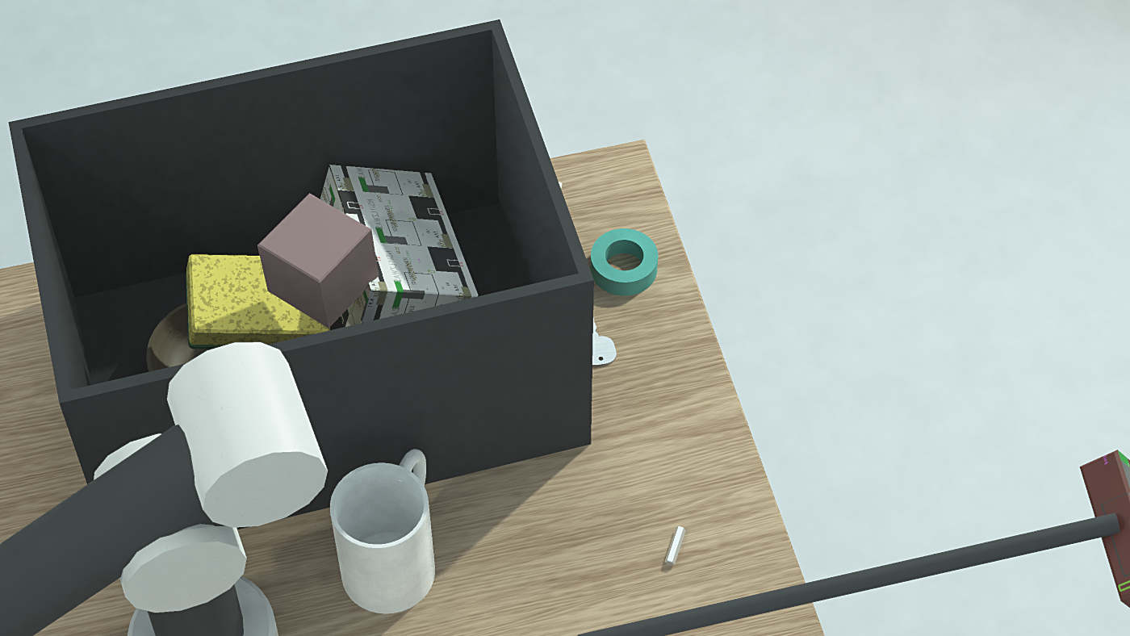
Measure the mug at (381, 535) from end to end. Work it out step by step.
Physical size ≈ 11.7 cm
Edges: (376, 463), (388, 612)
Apparent size = √((388 − 376)² + (612 − 463)²) = 149 px
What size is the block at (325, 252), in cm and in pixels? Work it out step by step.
Physical size ≈ 8.4 cm
Edges: (281, 299), (356, 220)
Apparent size = √((356 − 281)² + (299 − 220)²) = 109 px
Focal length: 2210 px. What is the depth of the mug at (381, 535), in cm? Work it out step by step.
Depth = focal length × physical size / apparent size = 2210 × 11.7 / 149 = 173.5 cm
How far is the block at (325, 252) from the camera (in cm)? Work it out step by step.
Depth = focal length × physical size / apparent size = 2210 × 8.4 / 109 = 170.3 cm
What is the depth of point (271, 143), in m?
1.740
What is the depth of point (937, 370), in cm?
270.8
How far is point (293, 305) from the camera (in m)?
1.652
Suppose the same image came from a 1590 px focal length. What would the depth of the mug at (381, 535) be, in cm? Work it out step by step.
Depth = focal length × physical size / apparent size = 1590 × 11.7 / 149 = 124.9 cm
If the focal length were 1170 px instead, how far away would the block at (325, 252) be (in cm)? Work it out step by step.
Depth = focal length × physical size / apparent size = 1170 × 8.4 / 109 = 90.2 cm
